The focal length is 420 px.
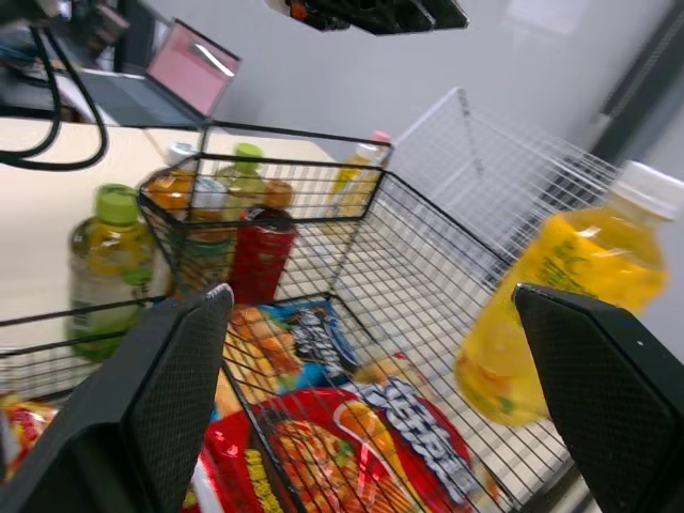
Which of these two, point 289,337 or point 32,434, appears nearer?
point 32,434

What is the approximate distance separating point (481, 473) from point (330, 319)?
17.1 cm

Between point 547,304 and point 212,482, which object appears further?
point 212,482

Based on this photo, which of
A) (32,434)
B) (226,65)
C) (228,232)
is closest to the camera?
(32,434)

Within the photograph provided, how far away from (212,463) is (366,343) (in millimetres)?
192

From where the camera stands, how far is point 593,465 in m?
0.074

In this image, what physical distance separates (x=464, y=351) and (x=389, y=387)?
0.068 meters

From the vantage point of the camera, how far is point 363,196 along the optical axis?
21.24 inches

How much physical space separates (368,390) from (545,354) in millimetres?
208

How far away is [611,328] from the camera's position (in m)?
0.071

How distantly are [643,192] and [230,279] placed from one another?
0.332 meters

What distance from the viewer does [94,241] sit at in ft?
0.959

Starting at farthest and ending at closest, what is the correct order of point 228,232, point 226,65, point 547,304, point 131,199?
point 226,65 > point 228,232 > point 131,199 > point 547,304

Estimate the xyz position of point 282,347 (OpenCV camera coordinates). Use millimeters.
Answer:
(-48, 68, 317)

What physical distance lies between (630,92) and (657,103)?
42 millimetres

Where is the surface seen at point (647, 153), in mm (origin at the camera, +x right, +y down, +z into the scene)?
(485, -170, 661)

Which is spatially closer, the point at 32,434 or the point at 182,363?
the point at 182,363

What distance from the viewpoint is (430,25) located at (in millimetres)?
243

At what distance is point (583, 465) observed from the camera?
7.7 centimetres

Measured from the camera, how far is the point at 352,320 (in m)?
0.418

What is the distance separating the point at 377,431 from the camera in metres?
0.267

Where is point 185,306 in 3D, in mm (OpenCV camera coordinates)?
(-30, 9, 77)

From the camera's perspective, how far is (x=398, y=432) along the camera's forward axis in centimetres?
27.0
